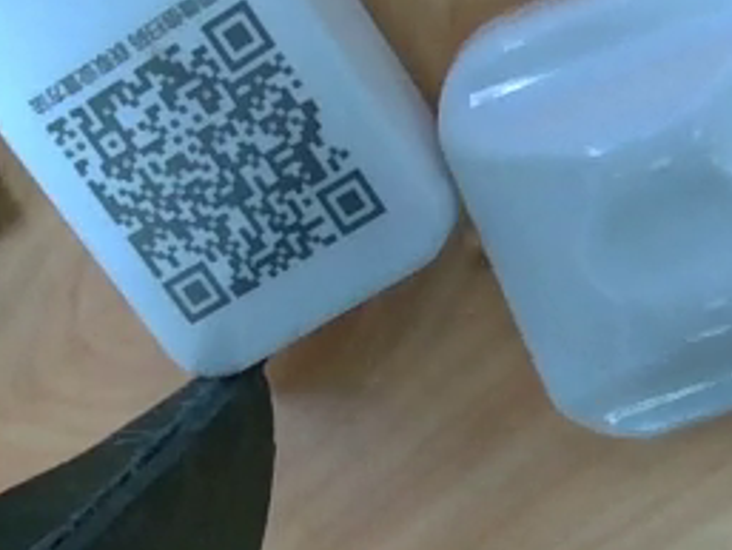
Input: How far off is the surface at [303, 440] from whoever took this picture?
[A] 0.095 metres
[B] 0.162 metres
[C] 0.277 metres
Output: [B]
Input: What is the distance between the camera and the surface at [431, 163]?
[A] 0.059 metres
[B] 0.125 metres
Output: [B]
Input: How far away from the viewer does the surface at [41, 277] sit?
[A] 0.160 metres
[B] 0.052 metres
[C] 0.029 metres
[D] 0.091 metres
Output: [A]
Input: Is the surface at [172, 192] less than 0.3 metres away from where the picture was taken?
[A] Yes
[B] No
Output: [A]
